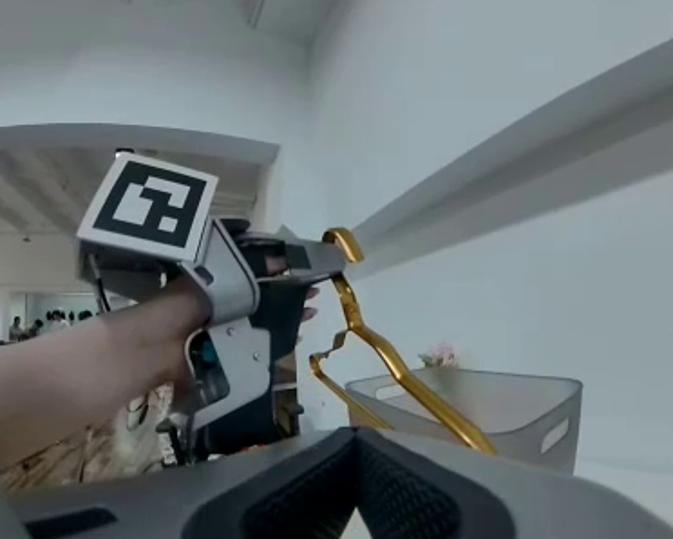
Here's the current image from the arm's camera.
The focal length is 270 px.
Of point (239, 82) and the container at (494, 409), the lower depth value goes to the container at (494, 409).
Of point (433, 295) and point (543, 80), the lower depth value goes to point (543, 80).
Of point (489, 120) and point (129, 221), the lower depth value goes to point (129, 221).
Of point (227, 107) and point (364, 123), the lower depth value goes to point (364, 123).
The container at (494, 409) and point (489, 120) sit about 603 millimeters from each other.
